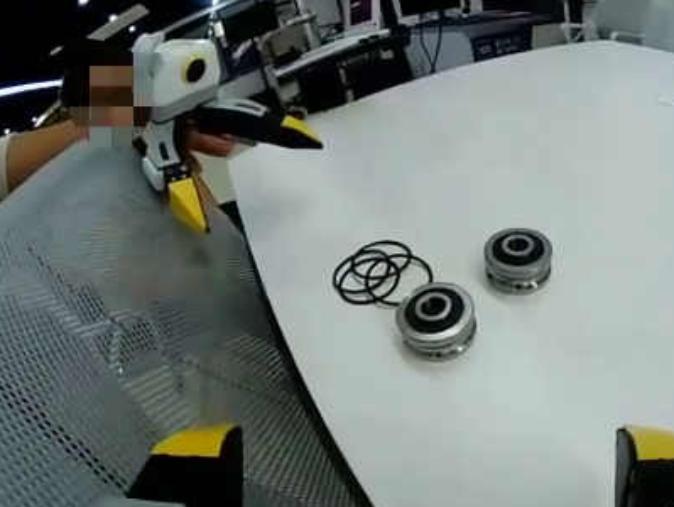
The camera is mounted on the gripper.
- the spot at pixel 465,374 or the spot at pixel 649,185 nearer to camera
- the spot at pixel 465,374
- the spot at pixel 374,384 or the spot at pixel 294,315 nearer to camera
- the spot at pixel 374,384
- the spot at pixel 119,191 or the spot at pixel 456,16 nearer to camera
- the spot at pixel 119,191
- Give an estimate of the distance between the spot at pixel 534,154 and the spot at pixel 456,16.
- around 278.5 cm
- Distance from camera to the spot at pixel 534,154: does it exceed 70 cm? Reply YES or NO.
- NO
